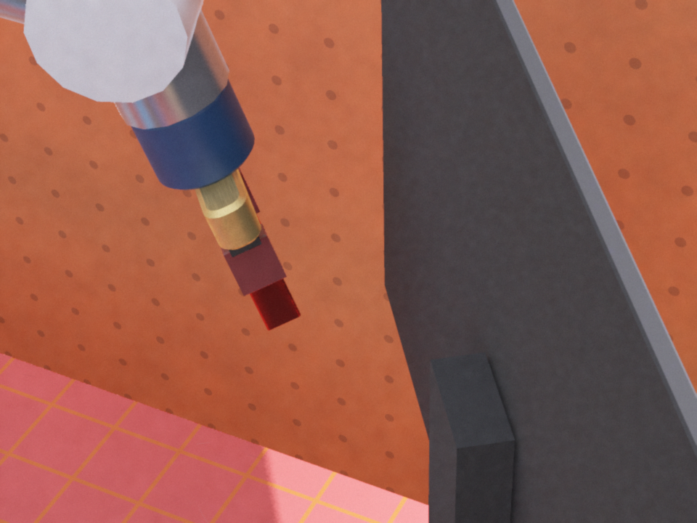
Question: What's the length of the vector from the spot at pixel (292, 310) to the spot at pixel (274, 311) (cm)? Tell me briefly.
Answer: Roughly 1.1 centimeters.

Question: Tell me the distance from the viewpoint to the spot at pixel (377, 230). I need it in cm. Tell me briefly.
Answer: Around 121.0 centimeters.

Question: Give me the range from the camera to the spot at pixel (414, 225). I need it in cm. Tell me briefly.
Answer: It's about 92.8 centimeters away.

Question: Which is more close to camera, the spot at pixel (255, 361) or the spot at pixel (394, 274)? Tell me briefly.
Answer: The spot at pixel (394, 274) is closer.

